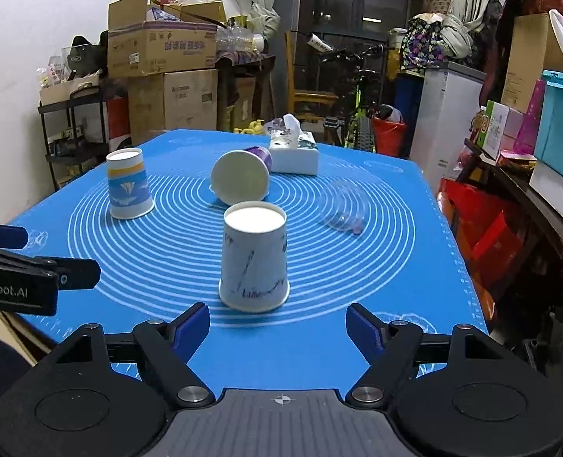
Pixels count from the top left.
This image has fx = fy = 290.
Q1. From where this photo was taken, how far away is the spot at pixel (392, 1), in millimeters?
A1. 2300 millimeters.

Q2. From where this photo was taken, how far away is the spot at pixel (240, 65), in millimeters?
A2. 1568 millimeters.

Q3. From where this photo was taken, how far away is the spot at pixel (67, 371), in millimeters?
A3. 52 millimeters.

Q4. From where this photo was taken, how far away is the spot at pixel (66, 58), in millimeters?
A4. 896 millimeters.

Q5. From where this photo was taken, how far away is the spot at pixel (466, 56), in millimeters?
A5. 1446 millimeters.

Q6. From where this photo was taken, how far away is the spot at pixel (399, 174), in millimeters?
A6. 600 millimeters.

